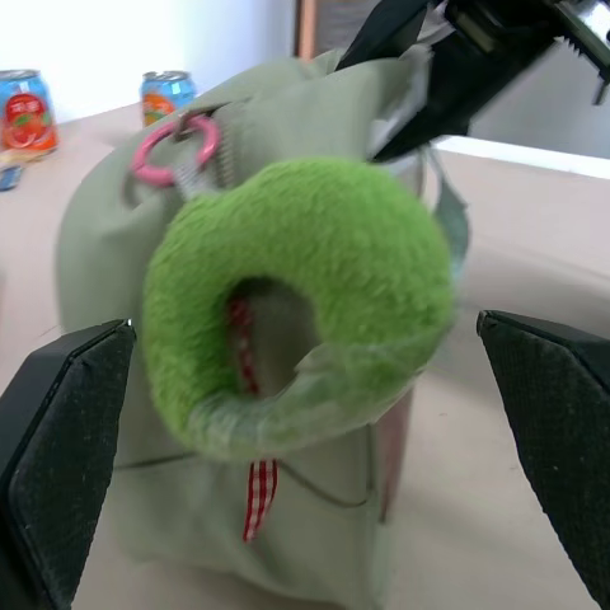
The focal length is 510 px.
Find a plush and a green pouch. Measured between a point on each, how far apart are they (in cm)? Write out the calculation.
Plush: at (331, 228), depth ≈ 8.9 cm
Green pouch: at (201, 521), depth ≈ 14.6 cm
Gap across the image ≈ 8.3 cm
Depth gap = 14.6 - 8.9 = 5.7 cm
Distance = √(gap across the image² + depth gap²) = √(8.3² + 5.7²) = 10.1 cm
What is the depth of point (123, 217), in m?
0.12
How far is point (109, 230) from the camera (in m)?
0.12
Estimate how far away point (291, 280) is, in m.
0.10
